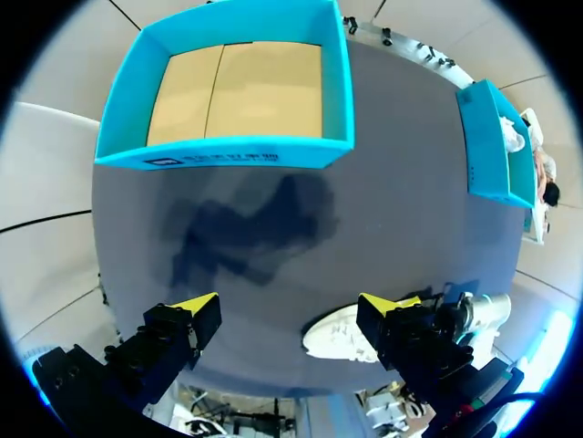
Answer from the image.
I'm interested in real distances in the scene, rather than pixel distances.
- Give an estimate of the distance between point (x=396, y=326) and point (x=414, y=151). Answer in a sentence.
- The estimated distance from point (x=414, y=151) to point (x=396, y=326) is 38.9 cm.
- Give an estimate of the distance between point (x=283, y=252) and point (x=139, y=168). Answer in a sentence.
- The estimated distance from point (x=139, y=168) to point (x=283, y=252) is 31.9 cm.
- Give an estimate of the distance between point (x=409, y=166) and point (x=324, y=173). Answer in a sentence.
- The estimated distance from point (x=324, y=173) to point (x=409, y=166) is 18.5 cm.
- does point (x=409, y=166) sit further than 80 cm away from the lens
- no
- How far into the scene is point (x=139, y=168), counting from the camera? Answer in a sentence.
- Looking through the camera, point (x=139, y=168) is about 26.8 cm away.
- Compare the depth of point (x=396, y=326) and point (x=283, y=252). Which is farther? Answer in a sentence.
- Of point (x=396, y=326) and point (x=283, y=252), the more remote from the camera is point (x=283, y=252).
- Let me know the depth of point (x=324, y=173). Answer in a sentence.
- Seen from the camera, point (x=324, y=173) lies at a depth of 32.3 cm.
